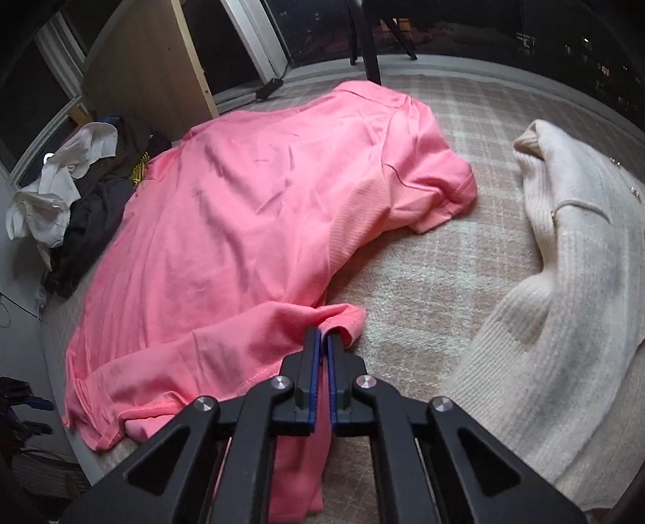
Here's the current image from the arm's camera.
### How far is the spot at pixel [279, 419] from me, looking through this camera (mm)? Number only.
69

### Please tell me the depth of the spot at pixel [410, 205] as seen from the camera. (in mm) Number only.
160

### how far away is the spot at pixel [288, 365] from the spot at pixel [192, 77]
(in mm) Number only.
536

### Which one is farther, camera-wise: the spot at pixel [288, 365] or the spot at pixel [113, 231]?
spot at pixel [113, 231]

### Estimate the camera's range to the spot at pixel [192, 77]. (in mm) Number only.
336

